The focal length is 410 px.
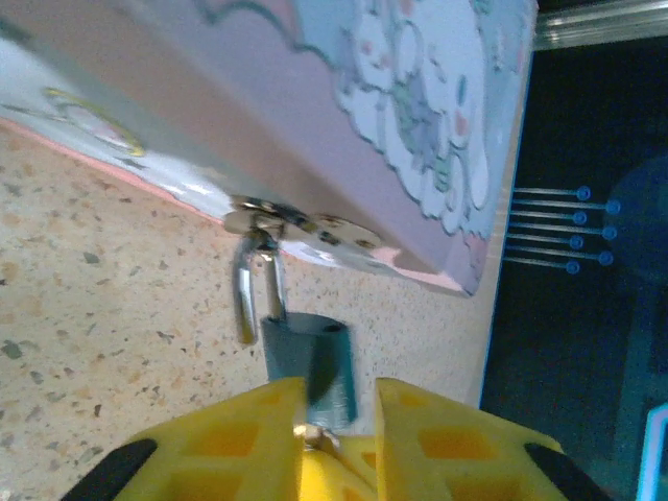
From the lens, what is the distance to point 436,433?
69 millimetres

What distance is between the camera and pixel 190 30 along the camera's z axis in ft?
0.12

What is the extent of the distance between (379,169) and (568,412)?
0.65m

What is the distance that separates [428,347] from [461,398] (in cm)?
17.5

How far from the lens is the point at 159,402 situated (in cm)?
12.7

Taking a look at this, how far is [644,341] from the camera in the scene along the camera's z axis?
538 mm

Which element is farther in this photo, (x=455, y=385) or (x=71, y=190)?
(x=455, y=385)

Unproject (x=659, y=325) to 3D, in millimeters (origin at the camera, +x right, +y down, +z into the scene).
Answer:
(431, 100, 532)

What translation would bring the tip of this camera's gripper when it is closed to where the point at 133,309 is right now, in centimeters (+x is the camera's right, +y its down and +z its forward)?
(-5.9, -1.7, 2.3)

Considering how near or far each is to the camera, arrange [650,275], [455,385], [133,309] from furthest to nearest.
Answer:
[650,275] > [455,385] > [133,309]

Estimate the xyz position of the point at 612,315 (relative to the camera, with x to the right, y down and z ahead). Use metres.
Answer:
(0.388, 0.092, 0.560)

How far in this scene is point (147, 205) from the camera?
0.379 ft

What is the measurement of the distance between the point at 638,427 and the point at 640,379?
0.204 feet

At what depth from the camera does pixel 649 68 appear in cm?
57.1

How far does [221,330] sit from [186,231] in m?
0.04

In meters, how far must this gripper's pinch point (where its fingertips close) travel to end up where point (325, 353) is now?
0.01

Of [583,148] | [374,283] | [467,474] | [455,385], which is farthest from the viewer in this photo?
[583,148]

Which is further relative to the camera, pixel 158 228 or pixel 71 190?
pixel 158 228

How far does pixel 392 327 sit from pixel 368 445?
171mm

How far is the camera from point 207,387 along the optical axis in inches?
5.64

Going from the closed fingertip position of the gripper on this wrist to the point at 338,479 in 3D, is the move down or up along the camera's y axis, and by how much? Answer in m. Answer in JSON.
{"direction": "down", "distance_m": 0.022}

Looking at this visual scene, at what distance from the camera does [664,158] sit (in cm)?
55.0

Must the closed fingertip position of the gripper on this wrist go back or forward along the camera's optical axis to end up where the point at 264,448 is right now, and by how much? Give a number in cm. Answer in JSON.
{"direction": "back", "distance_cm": 3.2}

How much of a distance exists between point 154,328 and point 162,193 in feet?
0.13

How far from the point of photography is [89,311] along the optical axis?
106 millimetres

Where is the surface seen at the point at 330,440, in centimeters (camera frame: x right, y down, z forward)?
(-0.1, 4.9, 10.4)

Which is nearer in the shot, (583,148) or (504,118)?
(504,118)
